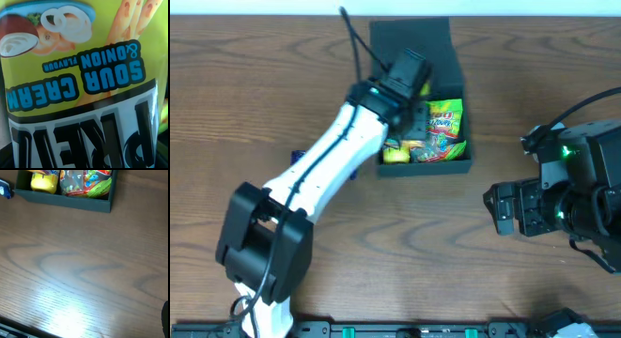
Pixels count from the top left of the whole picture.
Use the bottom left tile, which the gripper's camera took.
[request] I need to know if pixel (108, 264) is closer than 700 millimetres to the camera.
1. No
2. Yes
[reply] 2. Yes
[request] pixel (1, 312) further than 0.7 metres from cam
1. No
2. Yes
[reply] 1. No
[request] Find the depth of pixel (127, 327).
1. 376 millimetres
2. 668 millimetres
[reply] 1. 376 millimetres
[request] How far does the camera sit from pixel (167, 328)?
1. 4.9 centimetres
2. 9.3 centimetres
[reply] 2. 9.3 centimetres
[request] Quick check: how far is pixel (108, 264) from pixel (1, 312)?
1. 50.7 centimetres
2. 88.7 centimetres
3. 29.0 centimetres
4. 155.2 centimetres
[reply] 3. 29.0 centimetres
